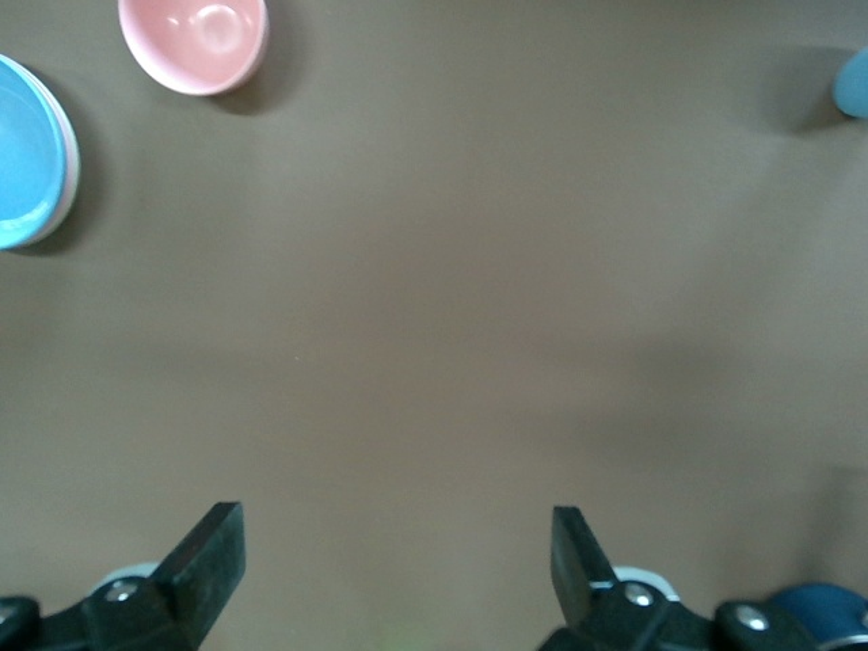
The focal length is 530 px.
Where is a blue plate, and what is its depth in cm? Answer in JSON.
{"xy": [25, 152], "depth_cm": 54.4}
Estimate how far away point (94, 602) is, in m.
0.102
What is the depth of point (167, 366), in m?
0.610
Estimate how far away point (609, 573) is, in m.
0.116
